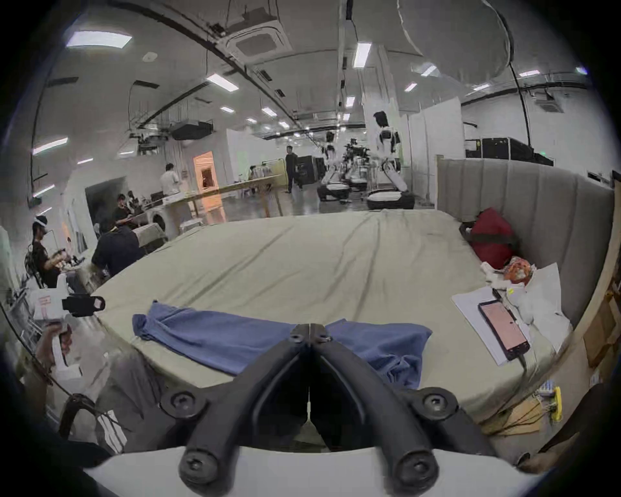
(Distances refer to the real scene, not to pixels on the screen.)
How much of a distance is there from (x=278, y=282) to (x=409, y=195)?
2.440 m

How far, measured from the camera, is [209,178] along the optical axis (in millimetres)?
6716

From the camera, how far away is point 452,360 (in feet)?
0.714

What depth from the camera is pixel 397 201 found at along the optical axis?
7.519 feet

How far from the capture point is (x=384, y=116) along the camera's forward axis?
2.013 m

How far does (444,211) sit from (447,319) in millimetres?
897

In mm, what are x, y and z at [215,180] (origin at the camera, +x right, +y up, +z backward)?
(-4013, 2865, -6737)

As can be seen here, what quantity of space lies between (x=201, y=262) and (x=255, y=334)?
0.532 meters

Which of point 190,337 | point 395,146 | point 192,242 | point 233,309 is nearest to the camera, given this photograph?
point 190,337

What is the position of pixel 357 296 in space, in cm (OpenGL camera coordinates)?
(11.3, -11.7, -42.5)

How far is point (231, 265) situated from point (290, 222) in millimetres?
556

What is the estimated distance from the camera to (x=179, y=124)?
171.88 inches

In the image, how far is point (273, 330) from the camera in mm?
351

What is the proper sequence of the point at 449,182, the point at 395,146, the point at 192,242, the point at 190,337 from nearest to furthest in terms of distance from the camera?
1. the point at 190,337
2. the point at 449,182
3. the point at 192,242
4. the point at 395,146

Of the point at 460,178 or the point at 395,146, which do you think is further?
the point at 395,146

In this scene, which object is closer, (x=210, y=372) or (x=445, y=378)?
(x=445, y=378)

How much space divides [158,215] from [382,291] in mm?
3300

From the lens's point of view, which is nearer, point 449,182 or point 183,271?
point 183,271

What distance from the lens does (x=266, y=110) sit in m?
6.168

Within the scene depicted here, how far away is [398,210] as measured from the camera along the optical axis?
109.6 cm

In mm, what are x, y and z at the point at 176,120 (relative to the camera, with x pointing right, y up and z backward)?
(-5663, 5416, -5064)

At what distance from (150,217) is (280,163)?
5940 mm

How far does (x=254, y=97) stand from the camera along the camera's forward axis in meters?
5.913
